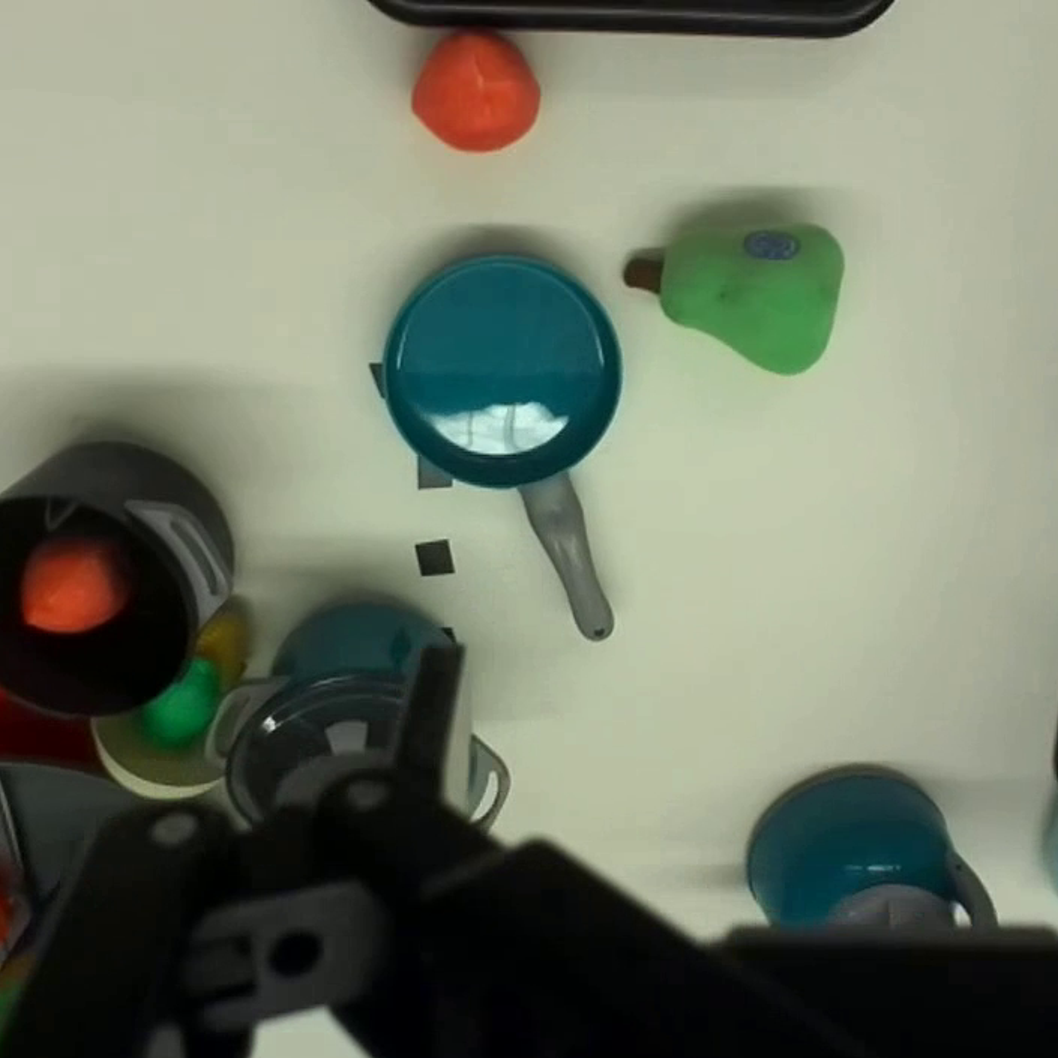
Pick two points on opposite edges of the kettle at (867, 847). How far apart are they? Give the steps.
True size ≈ 11.5 cm
Edges: (749, 847), (952, 847)
Apparent size = 952 - 749 = 203 px
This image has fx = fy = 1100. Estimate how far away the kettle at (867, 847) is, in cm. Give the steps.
Depth = focal length × true size / apparent size = 1100 × 11.5 / 203 = 62.3 cm
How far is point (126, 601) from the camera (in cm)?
54.7
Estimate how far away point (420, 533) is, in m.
0.577
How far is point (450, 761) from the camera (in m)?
0.131
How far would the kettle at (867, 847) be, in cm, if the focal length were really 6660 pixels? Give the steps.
Depth = focal length × true size / apparent size = 6660 × 11.5 / 203 = 377.3 cm
